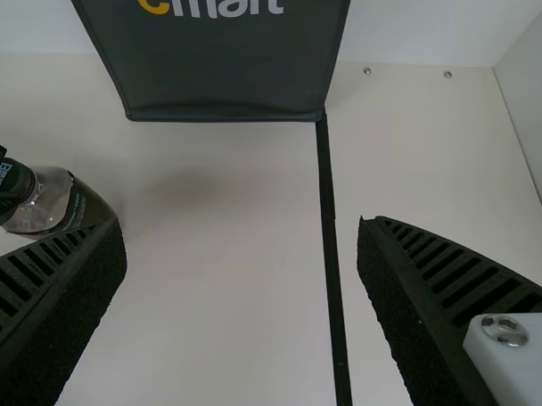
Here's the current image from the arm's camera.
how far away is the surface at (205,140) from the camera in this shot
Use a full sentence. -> The distance between the lens and the surface at (205,140) is 20.4 inches.
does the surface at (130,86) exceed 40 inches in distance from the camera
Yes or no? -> no
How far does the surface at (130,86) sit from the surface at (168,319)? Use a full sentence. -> The surface at (168,319) and the surface at (130,86) are 12.2 inches apart.
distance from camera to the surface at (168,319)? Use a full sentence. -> The distance from the camera to the surface at (168,319) is 16.0 inches.
